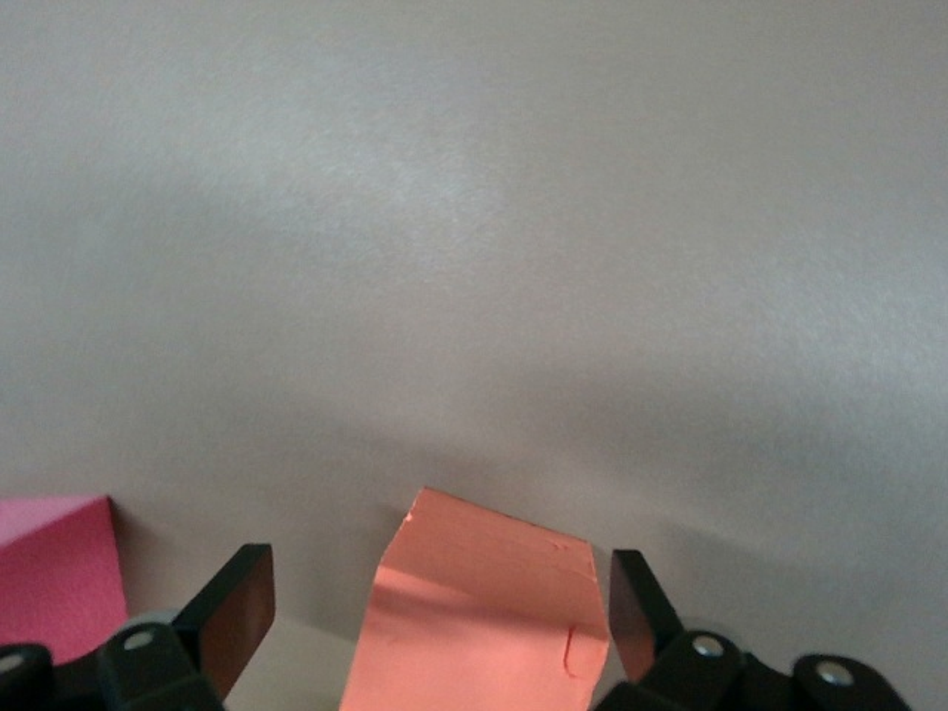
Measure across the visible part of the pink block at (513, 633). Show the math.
Actual span ≈ 5.9 cm
Edges: (370, 595), (605, 658)
Span in the image = √((605 − 370)² + (658 − 595)²) = 243 px
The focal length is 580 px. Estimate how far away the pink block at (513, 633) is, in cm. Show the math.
Depth = focal length × actual span / span in the image = 580 × 5.9 / 243 = 14.1 cm
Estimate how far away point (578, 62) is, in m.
0.18
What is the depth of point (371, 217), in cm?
19.4
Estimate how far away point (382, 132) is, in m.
0.19
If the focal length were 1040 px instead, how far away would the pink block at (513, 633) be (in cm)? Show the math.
Depth = focal length × actual span / span in the image = 1040 × 5.9 / 243 = 25.3 cm
